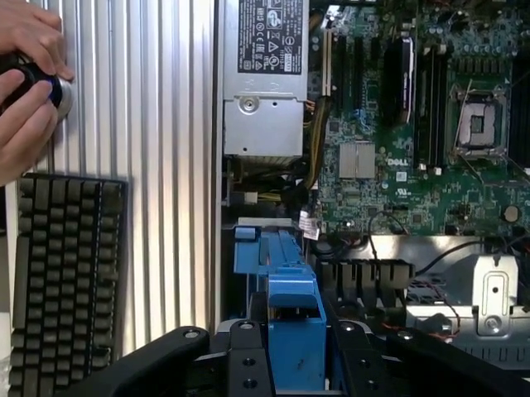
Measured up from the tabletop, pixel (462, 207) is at 29 mm.
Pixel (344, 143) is 32 mm above the tabletop.
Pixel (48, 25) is 25 mm above the tabletop.
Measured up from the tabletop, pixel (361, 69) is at 25 mm.
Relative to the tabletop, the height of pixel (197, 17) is 0 mm.
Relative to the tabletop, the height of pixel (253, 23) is 173 mm.
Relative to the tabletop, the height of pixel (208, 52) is 0 mm.
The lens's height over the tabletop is 434 mm.
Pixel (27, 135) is 66 mm above the tabletop.
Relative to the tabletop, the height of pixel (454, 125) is 27 mm.
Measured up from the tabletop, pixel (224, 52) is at 173 mm.
